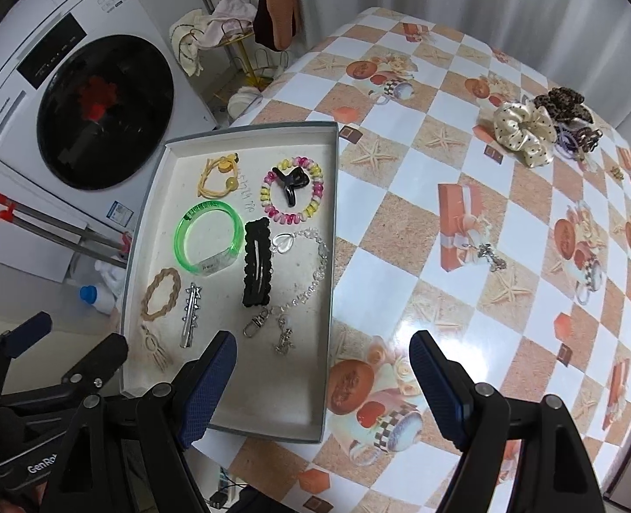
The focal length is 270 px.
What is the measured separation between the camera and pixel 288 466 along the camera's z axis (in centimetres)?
19.8

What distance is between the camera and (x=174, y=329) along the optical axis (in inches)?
9.61

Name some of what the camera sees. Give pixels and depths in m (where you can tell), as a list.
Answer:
- black clip (257, 268): 0.240 m
- chain (318, 275)
- checked tablecloth (417, 176): 0.263 m
- green bangle (207, 240)
- small charm (489, 255): 0.229 m
- shallow grey tray (329, 211)

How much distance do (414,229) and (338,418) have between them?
19.0 centimetres

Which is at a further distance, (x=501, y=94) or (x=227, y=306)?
(x=501, y=94)

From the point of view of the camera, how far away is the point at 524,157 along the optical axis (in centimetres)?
25.3

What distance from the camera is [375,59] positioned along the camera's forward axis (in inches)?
12.74

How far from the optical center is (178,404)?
6.8cm

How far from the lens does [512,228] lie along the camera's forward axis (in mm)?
233

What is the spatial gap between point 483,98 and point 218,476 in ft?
3.91

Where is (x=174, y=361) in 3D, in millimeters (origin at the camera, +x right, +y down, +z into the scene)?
(-146, 107, 236)

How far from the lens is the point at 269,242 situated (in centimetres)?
24.3

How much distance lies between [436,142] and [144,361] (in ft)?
1.36

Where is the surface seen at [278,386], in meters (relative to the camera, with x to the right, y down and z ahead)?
(-0.034, 0.115, 0.220)

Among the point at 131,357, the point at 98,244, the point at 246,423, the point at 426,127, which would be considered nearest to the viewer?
the point at 246,423

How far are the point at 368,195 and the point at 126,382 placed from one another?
322 millimetres

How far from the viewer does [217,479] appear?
25.29 inches

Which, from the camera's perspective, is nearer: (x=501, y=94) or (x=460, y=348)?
(x=460, y=348)
